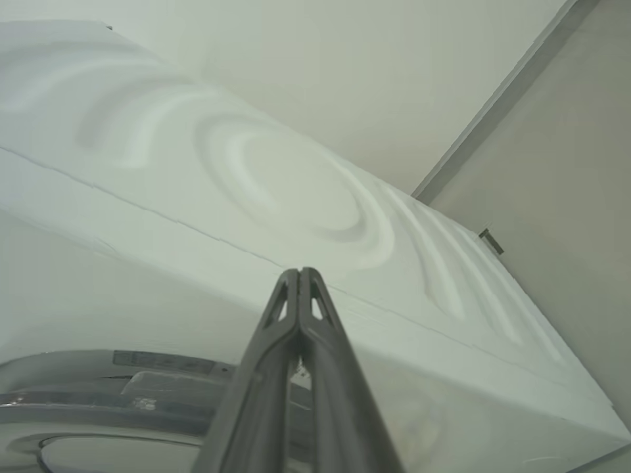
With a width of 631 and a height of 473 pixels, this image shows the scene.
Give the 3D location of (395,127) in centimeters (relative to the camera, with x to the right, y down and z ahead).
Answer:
(18.1, -25.0, 75.8)

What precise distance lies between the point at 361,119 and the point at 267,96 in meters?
0.217

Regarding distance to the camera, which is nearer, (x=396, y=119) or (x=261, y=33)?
(x=261, y=33)

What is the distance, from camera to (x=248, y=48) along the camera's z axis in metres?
0.670

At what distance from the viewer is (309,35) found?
659 mm

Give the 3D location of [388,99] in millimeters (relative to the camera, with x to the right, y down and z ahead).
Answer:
(160, -301, 728)

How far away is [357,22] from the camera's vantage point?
0.646 m

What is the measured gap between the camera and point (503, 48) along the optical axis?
67.1 centimetres

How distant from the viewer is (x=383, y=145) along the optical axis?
779mm

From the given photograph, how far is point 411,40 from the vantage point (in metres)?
0.663

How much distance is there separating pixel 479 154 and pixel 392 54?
318 millimetres

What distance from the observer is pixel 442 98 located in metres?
0.726

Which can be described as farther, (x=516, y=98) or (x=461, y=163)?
(x=461, y=163)

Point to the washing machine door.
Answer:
(46,400)

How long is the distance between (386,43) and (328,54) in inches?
4.59

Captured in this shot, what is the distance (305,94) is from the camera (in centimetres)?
71.6

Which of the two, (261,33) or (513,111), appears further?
(513,111)

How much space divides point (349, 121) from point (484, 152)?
334 millimetres
